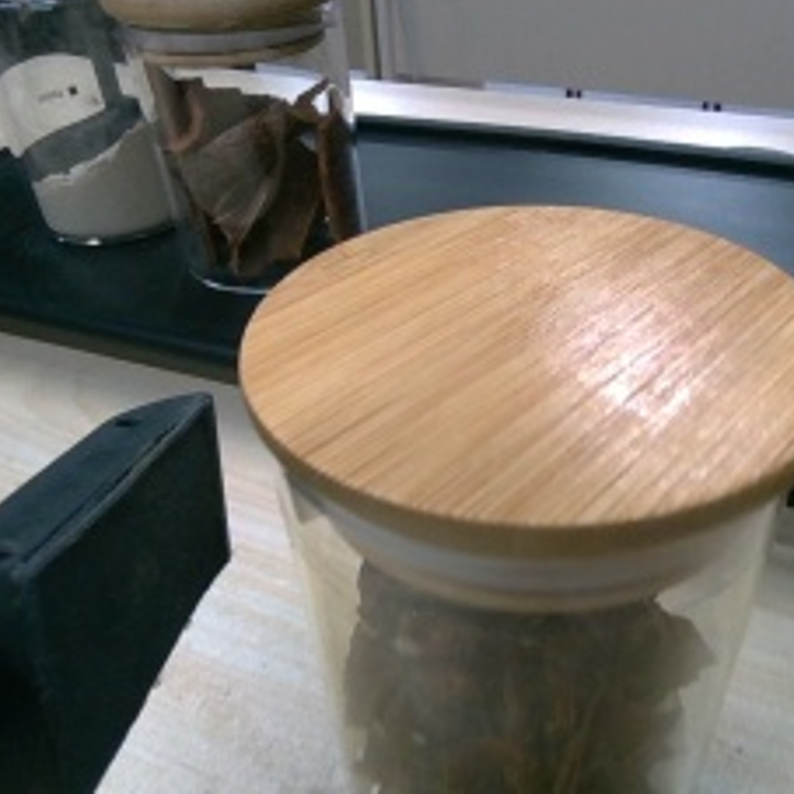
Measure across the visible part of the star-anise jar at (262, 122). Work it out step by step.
True size ≈ 5.6 cm
Opposite edges: (163, 137), (350, 109)
Apparent size = √((350 - 163)² + (137 - 109)²) = 189 px
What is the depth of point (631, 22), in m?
1.51
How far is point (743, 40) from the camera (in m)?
1.46
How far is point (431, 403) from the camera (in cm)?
7.5
